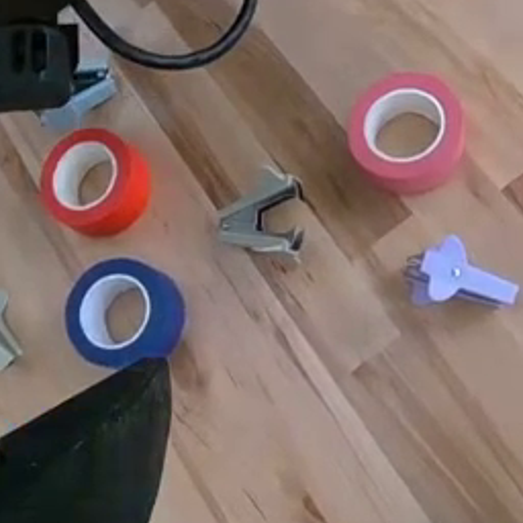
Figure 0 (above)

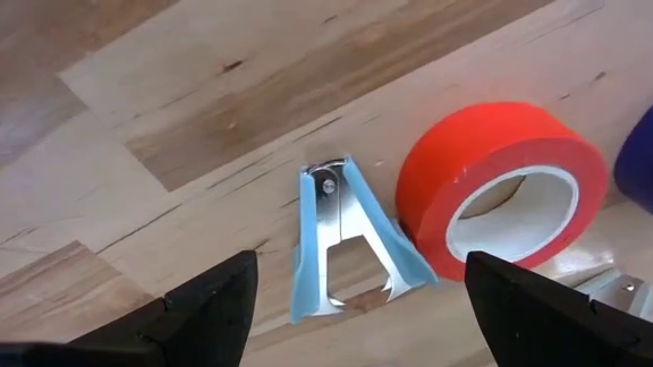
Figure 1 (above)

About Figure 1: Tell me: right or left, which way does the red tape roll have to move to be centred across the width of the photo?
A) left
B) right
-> A) left
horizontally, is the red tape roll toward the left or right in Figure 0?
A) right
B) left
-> B) left
